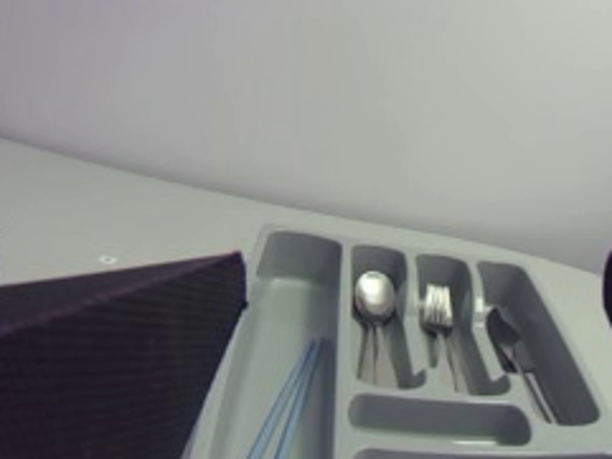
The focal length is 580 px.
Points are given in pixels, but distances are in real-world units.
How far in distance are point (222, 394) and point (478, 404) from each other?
6.88 inches

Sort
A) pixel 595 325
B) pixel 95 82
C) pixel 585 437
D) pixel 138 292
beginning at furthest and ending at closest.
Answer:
pixel 95 82 → pixel 595 325 → pixel 585 437 → pixel 138 292

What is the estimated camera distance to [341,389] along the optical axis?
0.39 m

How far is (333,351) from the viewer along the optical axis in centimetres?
44.9

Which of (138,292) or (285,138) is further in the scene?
(285,138)

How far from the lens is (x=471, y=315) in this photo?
1.749 feet

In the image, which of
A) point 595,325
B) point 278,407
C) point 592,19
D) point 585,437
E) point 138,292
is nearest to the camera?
point 138,292

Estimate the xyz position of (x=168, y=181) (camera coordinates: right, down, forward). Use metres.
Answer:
(-0.207, -0.066, 0.853)

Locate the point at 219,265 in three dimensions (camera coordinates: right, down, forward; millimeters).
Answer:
(-15, 6, 97)

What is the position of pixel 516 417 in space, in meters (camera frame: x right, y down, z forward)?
(0.142, 0.139, 0.379)

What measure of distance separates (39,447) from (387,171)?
77.1 centimetres

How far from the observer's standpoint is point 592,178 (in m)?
0.77

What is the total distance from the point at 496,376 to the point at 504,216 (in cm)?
40.8

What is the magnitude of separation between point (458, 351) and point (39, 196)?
1.746 feet

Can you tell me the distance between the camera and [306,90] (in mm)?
775

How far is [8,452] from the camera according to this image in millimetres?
49

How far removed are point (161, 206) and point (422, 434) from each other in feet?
1.55

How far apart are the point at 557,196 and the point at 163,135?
583 millimetres

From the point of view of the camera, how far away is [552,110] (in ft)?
2.43

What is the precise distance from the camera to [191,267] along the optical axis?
0.289 ft

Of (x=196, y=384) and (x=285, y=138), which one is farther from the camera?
(x=285, y=138)

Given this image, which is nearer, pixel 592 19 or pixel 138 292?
pixel 138 292

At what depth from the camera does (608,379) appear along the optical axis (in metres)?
0.49
